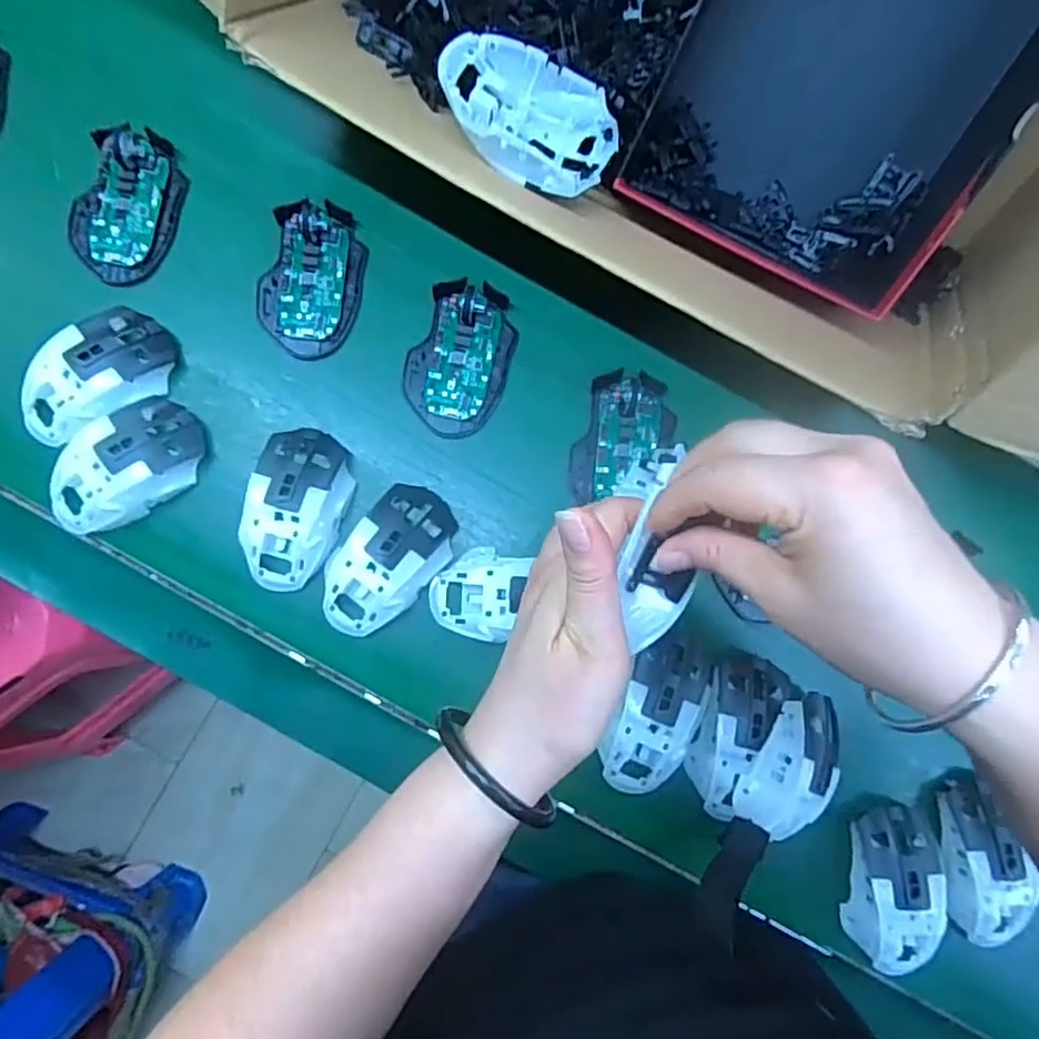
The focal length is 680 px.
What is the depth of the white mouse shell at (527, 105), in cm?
42.0
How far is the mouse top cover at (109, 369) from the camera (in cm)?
48.7
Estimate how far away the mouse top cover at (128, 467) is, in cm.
48.2
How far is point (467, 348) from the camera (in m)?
0.503
